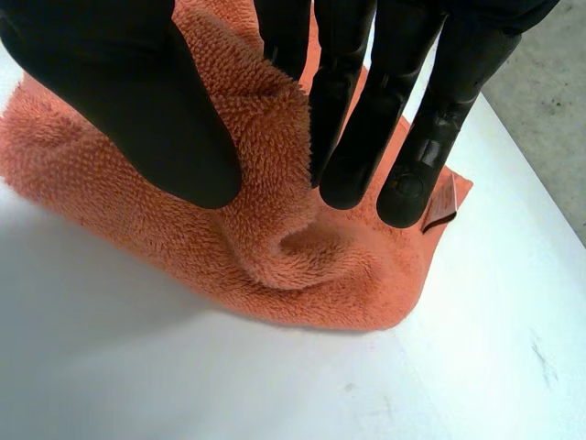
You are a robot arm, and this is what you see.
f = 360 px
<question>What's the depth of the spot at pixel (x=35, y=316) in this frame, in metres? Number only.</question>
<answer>0.11</answer>
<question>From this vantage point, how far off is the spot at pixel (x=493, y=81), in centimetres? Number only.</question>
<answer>61</answer>
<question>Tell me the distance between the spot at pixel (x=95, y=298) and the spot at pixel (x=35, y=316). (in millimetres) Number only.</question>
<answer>18</answer>
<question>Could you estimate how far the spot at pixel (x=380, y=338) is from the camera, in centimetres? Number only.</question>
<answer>20</answer>
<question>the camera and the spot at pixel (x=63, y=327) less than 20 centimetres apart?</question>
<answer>Yes.</answer>
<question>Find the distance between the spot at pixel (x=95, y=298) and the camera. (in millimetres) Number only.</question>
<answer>125</answer>
